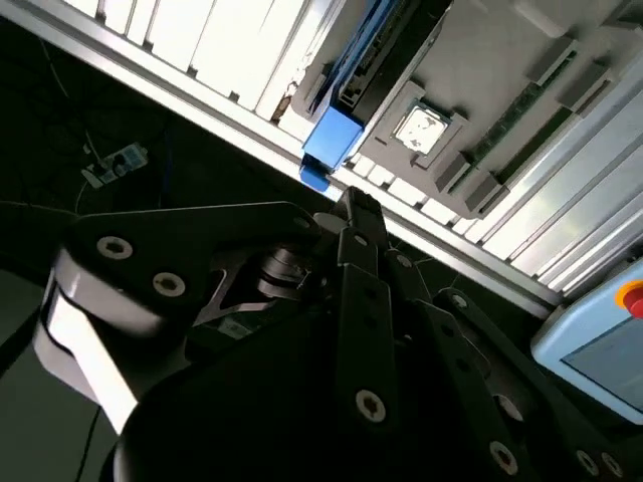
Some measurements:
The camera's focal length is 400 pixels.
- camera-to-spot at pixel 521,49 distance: 30.5 centimetres
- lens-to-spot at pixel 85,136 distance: 124.3 centimetres
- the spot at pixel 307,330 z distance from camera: 8.7 centimetres
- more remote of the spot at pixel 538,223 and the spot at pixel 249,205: The spot at pixel 538,223
